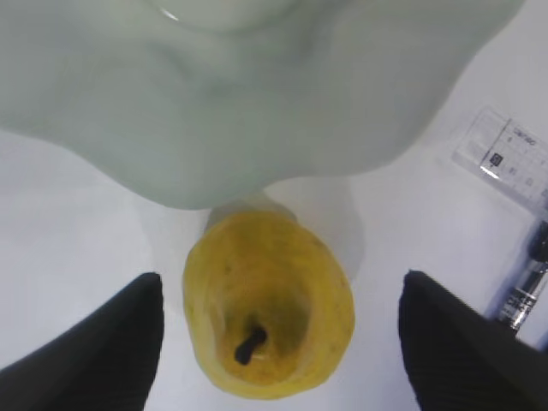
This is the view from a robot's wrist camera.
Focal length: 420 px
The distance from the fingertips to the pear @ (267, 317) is 0.01 m.
